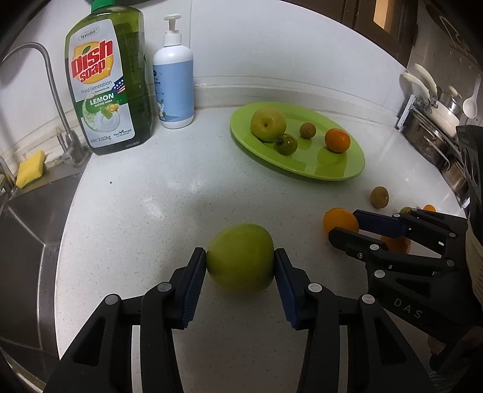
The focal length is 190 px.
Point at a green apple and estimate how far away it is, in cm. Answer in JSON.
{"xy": [240, 253], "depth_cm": 10.3}
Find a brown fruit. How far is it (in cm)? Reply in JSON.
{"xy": [379, 195], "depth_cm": 19.0}
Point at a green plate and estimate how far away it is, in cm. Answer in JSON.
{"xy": [312, 160], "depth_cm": 23.9}
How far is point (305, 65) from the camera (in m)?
0.300
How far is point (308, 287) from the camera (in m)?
0.075
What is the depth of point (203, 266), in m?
0.109
